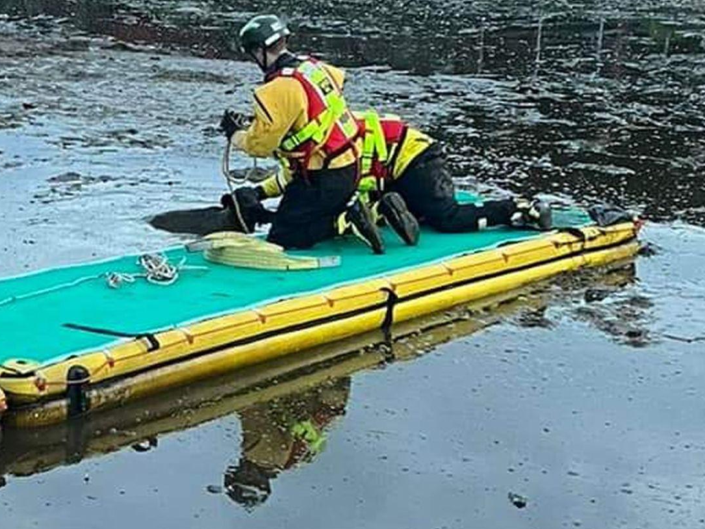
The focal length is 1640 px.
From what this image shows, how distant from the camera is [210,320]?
7828 mm

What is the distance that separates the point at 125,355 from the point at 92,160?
6136 mm

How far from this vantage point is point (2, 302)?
8.02 metres

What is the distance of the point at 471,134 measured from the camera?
15389 millimetres

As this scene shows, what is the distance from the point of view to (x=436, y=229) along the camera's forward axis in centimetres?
1014

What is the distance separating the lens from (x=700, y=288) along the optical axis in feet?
32.8

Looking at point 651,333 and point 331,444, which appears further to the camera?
point 651,333

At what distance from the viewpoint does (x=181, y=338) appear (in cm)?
761

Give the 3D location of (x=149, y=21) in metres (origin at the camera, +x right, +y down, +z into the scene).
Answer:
(-3.03, -3.64, 24.61)

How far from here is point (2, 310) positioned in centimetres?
790

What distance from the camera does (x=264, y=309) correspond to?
26.6 ft

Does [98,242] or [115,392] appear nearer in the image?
[115,392]

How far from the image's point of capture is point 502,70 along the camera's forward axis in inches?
789

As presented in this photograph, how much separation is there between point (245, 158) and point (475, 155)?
2.08m

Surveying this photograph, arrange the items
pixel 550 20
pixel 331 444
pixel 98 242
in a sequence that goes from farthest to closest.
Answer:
pixel 550 20
pixel 98 242
pixel 331 444

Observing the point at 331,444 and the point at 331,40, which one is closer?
the point at 331,444

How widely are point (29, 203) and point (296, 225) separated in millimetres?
3043

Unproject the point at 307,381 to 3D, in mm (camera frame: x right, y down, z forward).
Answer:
(-222, 572, 8022)

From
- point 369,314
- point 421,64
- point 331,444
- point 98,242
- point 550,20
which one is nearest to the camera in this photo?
point 331,444

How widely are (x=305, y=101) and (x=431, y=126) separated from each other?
711 cm

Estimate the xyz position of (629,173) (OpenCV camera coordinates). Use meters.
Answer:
(2.31, -0.75, 13.67)

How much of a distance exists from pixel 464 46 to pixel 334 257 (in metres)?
13.8

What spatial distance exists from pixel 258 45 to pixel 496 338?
2016mm
